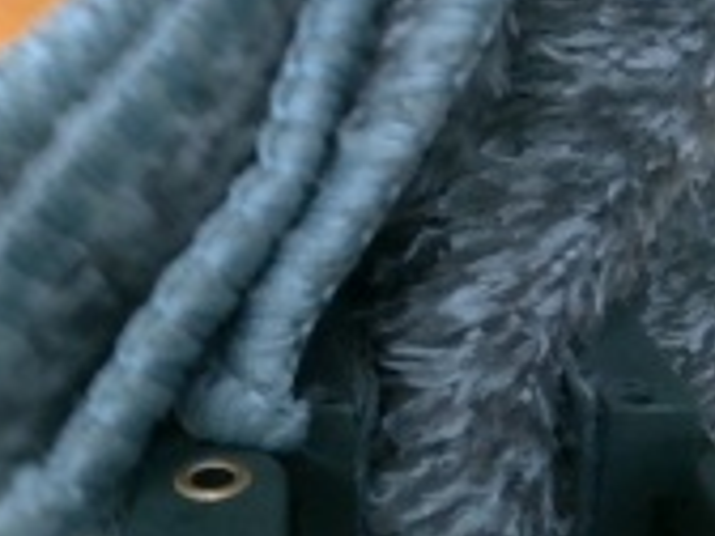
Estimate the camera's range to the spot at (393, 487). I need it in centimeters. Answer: I'd estimate 7.7 centimeters.
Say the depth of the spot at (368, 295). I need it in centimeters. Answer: That's 8.6 centimeters.
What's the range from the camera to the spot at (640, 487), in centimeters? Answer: 7.4 centimeters.
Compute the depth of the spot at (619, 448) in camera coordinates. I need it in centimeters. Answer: The camera is 7.3 centimeters from the spot at (619, 448).
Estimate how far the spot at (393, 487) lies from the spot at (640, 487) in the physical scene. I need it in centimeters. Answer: Roughly 2.0 centimeters in a straight line.
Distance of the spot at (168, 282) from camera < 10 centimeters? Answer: yes
